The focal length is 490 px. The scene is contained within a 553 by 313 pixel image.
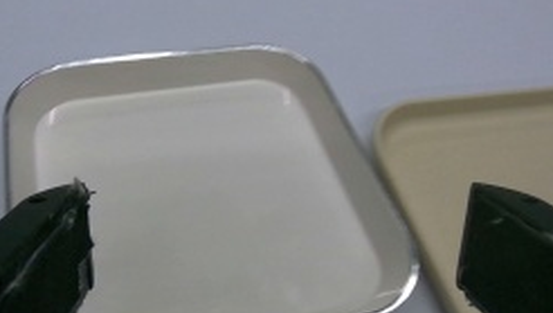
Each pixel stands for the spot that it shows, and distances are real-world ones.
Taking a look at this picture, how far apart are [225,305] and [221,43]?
170 millimetres

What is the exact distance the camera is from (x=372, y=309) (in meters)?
0.203

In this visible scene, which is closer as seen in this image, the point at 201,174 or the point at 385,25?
the point at 201,174

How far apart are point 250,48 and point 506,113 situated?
160 mm

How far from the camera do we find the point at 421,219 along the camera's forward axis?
0.787 feet

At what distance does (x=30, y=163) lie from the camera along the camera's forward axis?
22.4cm

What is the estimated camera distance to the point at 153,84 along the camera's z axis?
27.1 cm

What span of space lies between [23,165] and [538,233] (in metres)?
0.214

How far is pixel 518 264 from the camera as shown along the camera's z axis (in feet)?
0.275

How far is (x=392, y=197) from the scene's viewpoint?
0.816 ft

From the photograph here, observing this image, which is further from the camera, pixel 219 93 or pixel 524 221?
pixel 219 93

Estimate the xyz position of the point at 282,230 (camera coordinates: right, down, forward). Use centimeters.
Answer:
(0.2, 3.5, 22.8)

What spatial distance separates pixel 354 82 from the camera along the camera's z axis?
30.5cm

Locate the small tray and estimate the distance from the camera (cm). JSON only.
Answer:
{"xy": [212, 210], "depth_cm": 22.8}

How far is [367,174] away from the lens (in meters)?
0.242

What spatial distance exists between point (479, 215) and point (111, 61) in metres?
0.221

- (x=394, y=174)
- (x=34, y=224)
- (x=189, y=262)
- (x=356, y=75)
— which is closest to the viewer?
(x=34, y=224)

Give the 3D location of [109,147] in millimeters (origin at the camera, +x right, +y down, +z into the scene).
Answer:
(-84, -5, 239)
